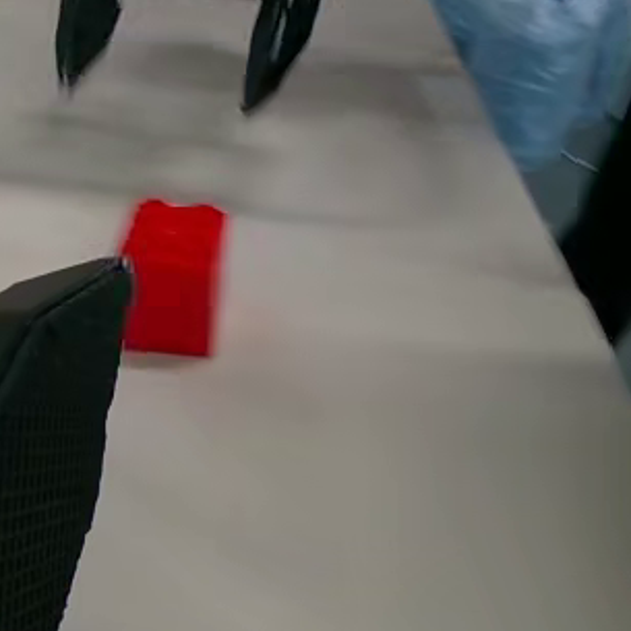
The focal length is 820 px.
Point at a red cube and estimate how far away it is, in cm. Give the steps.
Position in the image: (172, 241)
Edge pixels: (162, 353), (176, 207)
Size in the image = √((176 − 162)² + (353 − 207)²) = 147 px
Physical size ≈ 4.4 cm
Distance from the camera = focal length × physical size / size in the image = 820 × 4.4 / 147 = 24.5 cm
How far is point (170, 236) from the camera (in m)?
0.239
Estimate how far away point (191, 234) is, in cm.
24.1
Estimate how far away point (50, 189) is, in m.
0.313
